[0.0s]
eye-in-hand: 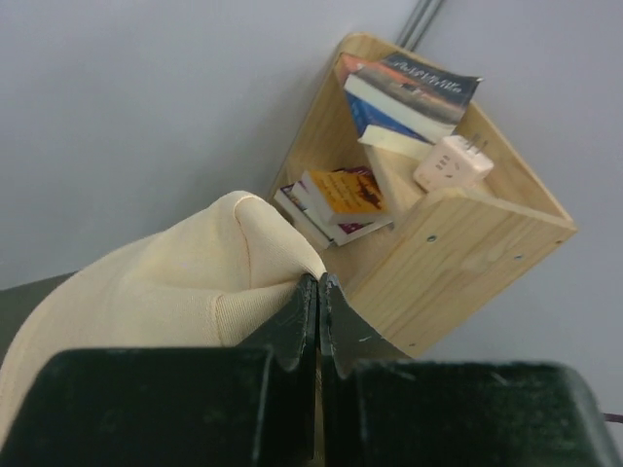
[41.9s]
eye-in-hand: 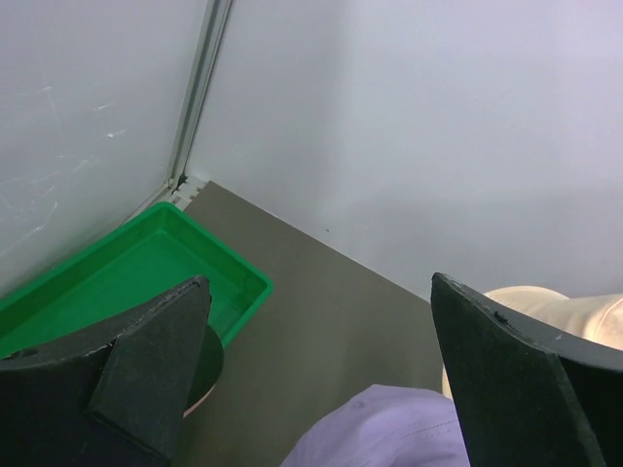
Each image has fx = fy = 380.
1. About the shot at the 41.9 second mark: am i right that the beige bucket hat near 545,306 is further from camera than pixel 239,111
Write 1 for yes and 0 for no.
0
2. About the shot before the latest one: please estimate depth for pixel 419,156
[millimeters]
477 millimeters
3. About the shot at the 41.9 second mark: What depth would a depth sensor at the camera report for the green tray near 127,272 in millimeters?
611 millimeters
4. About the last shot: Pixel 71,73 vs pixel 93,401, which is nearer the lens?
pixel 93,401
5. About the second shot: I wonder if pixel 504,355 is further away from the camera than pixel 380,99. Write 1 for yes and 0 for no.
0
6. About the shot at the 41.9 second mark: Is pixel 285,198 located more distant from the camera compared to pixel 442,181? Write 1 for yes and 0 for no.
1
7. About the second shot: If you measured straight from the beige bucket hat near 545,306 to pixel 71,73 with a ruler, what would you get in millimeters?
547 millimeters
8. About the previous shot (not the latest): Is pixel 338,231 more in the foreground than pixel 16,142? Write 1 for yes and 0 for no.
0
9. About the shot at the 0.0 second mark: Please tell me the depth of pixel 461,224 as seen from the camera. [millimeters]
376 millimeters
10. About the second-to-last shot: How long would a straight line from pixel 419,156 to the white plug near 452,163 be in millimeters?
81 millimeters
